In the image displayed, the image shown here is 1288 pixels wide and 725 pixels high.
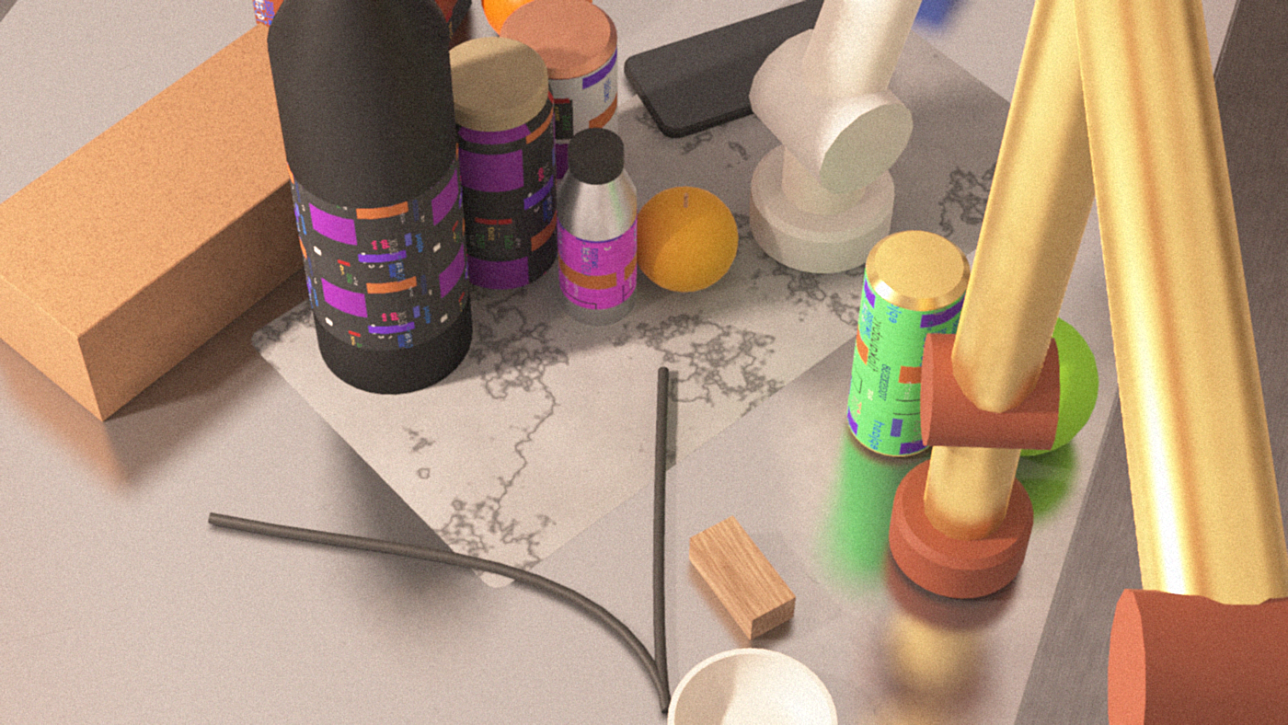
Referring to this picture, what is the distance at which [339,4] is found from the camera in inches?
41.75

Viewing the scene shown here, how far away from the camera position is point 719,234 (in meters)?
1.275

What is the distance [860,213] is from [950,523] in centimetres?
22.4

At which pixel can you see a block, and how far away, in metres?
(741, 577), 1.167 metres

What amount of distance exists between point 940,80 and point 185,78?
0.463 metres

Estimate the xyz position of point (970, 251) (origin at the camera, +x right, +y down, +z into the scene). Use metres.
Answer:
(0.191, -0.065, 1.330)

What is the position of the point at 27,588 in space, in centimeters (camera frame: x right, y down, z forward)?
(-32.2, 11.8, 118.4)

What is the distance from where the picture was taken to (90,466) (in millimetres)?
1232

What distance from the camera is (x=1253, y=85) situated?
2.613 metres

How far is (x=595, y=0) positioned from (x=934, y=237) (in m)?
0.389

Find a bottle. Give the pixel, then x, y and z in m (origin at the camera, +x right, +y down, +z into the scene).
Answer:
(597,230), at (-0.025, -0.072, 1.229)

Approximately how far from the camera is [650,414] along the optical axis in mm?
1256

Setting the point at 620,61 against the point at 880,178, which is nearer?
the point at 880,178

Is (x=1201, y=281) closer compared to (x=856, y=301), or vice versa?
(x=1201, y=281)

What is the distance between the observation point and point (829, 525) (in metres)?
1.211

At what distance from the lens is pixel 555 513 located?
1214 mm

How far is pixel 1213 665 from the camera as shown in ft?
2.056

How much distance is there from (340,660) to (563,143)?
326mm

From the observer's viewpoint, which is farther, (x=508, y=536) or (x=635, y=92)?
(x=635, y=92)
